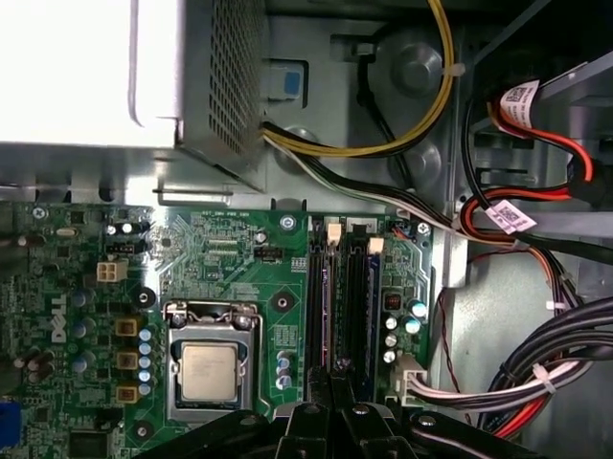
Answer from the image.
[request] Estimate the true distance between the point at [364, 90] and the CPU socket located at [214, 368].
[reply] ~17.3 centimetres
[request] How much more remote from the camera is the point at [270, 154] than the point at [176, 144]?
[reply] ~14.9 centimetres
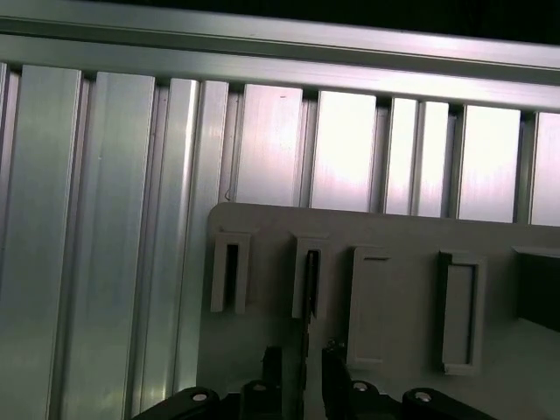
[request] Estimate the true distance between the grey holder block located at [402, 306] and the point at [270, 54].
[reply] ~14.9 centimetres
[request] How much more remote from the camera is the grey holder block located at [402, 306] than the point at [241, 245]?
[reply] ~2.3 centimetres
